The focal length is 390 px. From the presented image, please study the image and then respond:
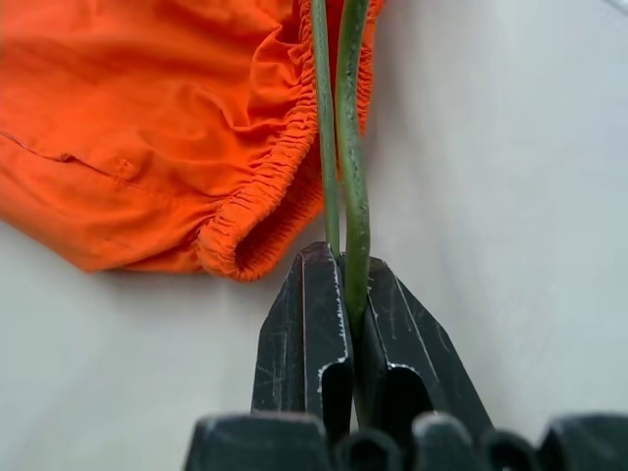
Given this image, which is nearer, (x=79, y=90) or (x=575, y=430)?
(x=575, y=430)

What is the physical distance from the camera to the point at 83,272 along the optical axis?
0.435 ft

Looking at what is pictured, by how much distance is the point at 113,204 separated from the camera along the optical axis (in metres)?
0.132

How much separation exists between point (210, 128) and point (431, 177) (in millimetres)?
90

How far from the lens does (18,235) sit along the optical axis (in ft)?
0.453

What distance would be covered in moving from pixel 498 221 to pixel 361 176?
0.348 feet

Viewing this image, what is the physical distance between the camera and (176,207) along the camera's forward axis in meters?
0.130

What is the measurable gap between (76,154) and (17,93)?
2.10 inches

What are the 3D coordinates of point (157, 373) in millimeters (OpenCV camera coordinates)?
(-48, 45, 123)

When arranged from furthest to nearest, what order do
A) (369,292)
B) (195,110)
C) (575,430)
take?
(195,110)
(369,292)
(575,430)

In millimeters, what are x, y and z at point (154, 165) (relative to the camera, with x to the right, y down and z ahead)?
(-53, -24, 135)

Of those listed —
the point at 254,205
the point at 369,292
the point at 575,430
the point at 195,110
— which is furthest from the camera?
the point at 195,110

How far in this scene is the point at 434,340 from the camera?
6.3 centimetres

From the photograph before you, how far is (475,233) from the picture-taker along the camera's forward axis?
149 millimetres

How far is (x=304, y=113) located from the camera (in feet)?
0.407

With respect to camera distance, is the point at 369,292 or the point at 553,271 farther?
the point at 553,271

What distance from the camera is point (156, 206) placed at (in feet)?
0.430

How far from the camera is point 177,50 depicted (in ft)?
0.533

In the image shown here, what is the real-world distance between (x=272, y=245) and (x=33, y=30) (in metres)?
0.150

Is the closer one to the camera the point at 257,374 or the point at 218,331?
the point at 257,374

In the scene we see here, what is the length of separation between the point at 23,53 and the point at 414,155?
17.2 centimetres

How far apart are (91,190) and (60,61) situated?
0.073m

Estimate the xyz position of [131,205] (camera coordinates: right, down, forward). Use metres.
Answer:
(-0.060, -0.009, 0.132)
